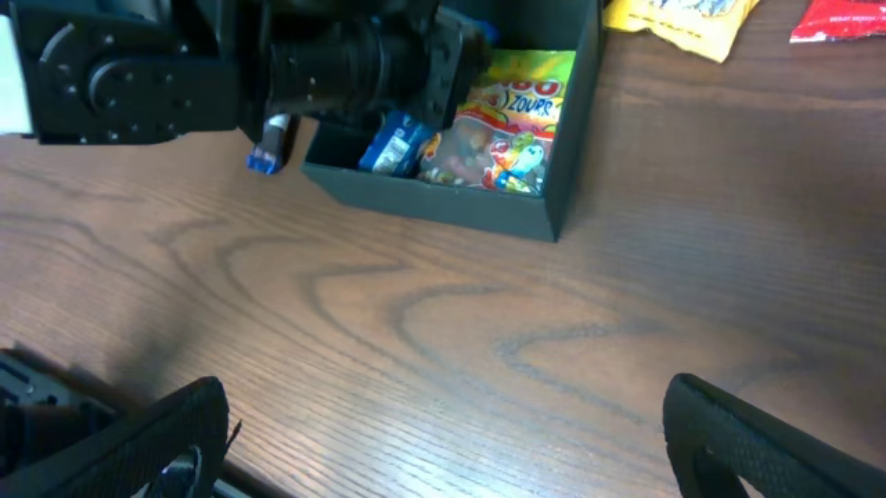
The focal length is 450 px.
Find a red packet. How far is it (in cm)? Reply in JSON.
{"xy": [825, 22], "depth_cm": 32.5}
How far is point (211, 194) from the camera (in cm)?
49.6
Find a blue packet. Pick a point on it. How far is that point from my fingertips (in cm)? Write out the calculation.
Where the fingertips would meet: at (438, 411), depth ≈ 9.5 cm
Blue packet: at (395, 150), depth ≈ 39.5 cm
Ahead = object depth − fingertip depth = 39.5 − 9.5 = 30.0 cm
Right of the fingertips ≈ -3.8 cm
Down from the fingertips ≈ -12.0 cm
Total distance = √(ahead² + right² + down²) = √(30.0² + (-3.8)² + (-12.0)²) = 32.5 cm
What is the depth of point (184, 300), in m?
0.45
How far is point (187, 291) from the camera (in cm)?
45.7
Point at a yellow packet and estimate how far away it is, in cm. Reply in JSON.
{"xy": [697, 22], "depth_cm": 35.2}
